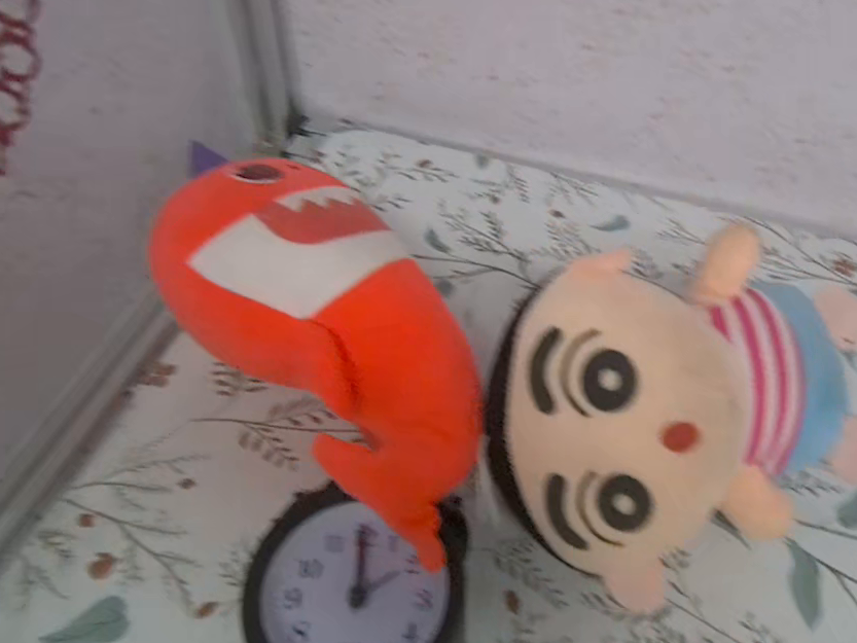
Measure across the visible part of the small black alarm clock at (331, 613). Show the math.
Actual size ≈ 7.8 cm
Edge pixels: (243, 609), (461, 619)
Apparent size = sqrt((461 - 243)^2 + (619 - 609)^2) = 218 px
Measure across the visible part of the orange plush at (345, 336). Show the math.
Actual size ≈ 16.5 cm
Edge pixels: (189, 181), (474, 464)
Apparent size = sqrt((474 - 189)^2 + (464 - 181)^2) = 402 px
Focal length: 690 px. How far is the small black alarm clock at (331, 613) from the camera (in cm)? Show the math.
Distance from the camera = focal length * actual size / apparent size = 690 * 7.8 / 218 = 24.7 cm
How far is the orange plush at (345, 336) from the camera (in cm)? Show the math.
Distance from the camera = focal length * actual size / apparent size = 690 * 16.5 / 402 = 28.3 cm
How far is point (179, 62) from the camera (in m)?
0.442
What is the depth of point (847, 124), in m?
0.452
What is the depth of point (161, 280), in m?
0.292
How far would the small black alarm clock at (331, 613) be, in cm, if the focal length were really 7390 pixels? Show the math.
Distance from the camera = focal length * actual size / apparent size = 7390 * 7.8 / 218 = 264.4 cm
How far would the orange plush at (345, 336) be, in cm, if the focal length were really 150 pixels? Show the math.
Distance from the camera = focal length * actual size / apparent size = 150 * 16.5 / 402 = 6.2 cm
